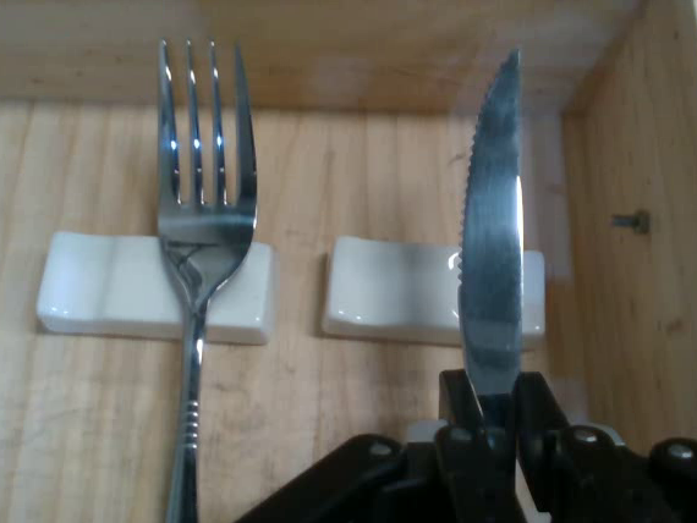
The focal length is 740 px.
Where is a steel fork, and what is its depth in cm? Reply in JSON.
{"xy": [197, 281], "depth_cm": 24.3}
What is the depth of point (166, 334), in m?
0.25
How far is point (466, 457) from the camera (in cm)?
12.9
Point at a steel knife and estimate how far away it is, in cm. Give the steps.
Position in the image: (493, 275)
Opposite edges: (464, 223), (523, 225)
Span in the image = sqrt((523 - 464)**2 + (225 - 223)**2) = 59 px
Actual span ~ 1.4 cm
Depth = focal length * actual span / span in the image = 740 * 1.4 / 59 = 17.6 cm
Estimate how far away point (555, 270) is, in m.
0.27
